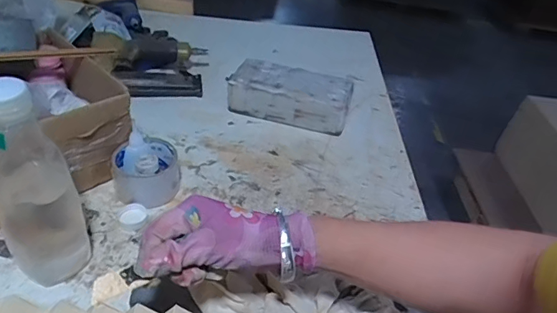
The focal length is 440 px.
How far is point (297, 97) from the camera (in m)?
0.733
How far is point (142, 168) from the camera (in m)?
0.562
